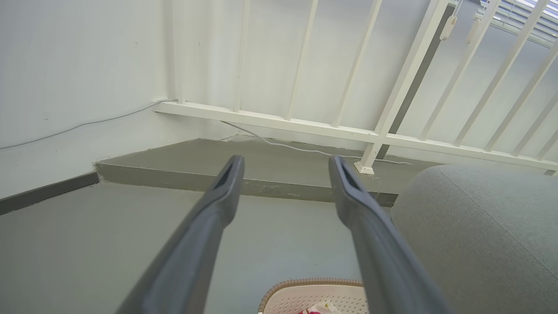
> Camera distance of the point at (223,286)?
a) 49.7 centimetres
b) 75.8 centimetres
a
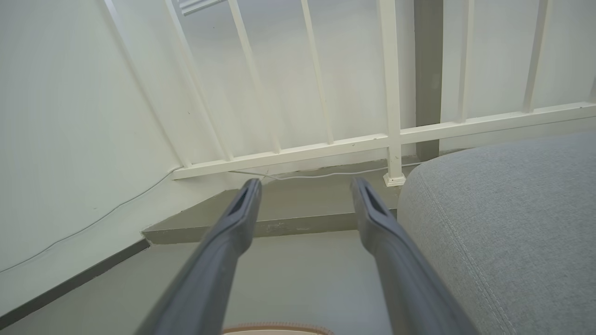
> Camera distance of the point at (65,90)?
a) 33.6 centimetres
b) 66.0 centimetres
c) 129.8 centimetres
b
